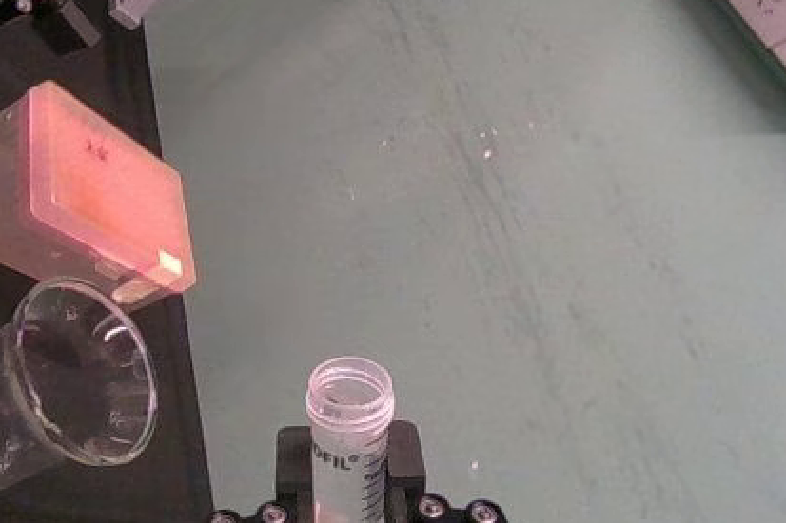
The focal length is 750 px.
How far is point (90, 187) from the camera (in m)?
0.38
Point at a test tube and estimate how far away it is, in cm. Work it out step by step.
Location: (351, 404)
Edges: (313, 479), (385, 479)
Span in the image = 385 - 313 = 72 px
True span: about 1.4 cm
Distance from the camera = focal length * true span / span in the image = 750 * 1.4 / 72 = 14.6 cm
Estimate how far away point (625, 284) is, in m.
0.71
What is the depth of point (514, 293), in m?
0.76
